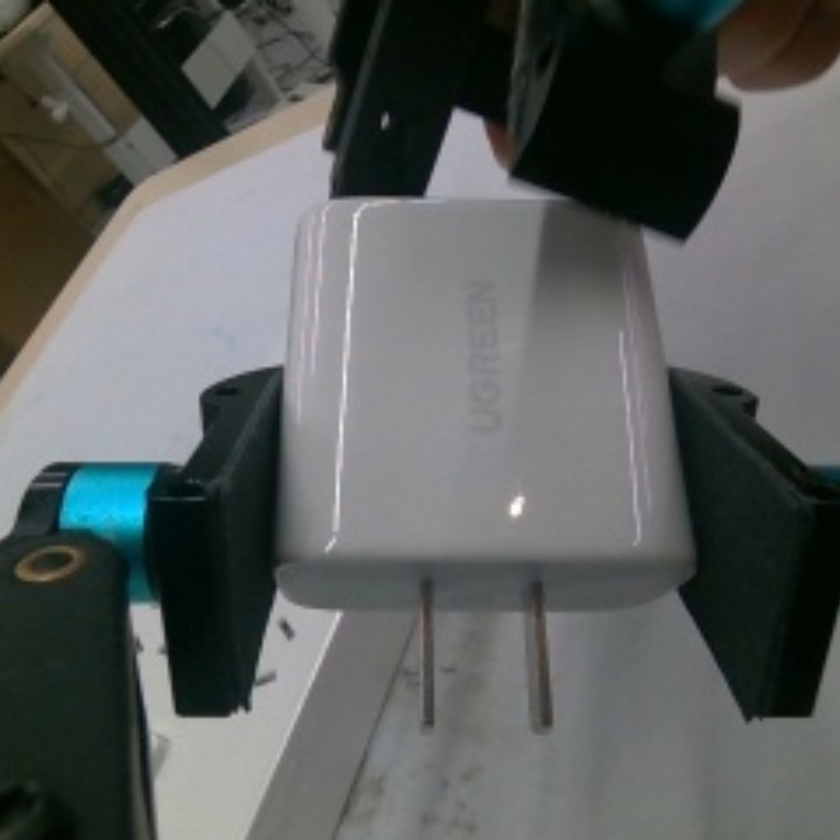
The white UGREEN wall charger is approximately 4.9 cm in width.
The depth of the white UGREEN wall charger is 9.4 cm.
